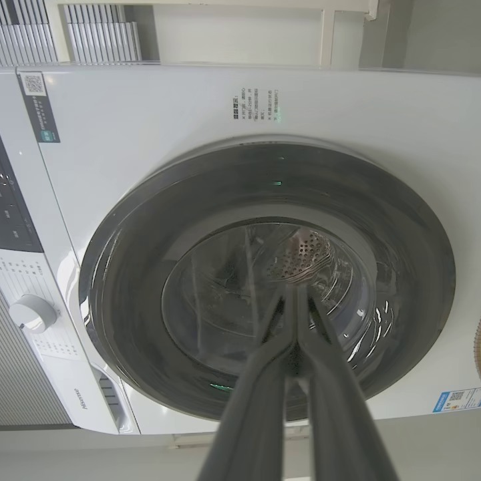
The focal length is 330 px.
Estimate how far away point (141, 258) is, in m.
0.369
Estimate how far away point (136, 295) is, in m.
0.399
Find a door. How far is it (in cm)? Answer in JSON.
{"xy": [141, 221], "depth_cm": 33.1}
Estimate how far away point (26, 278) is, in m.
0.419
